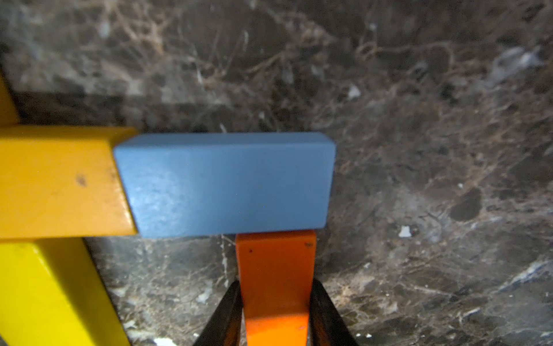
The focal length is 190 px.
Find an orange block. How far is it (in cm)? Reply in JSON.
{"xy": [276, 269], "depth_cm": 7.8}
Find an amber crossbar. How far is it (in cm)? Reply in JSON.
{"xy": [60, 183], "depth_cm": 5.2}
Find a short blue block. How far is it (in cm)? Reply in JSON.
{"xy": [224, 186], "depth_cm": 5.8}
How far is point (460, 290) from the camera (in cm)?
11.6
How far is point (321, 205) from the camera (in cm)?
6.3
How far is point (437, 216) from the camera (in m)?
0.091
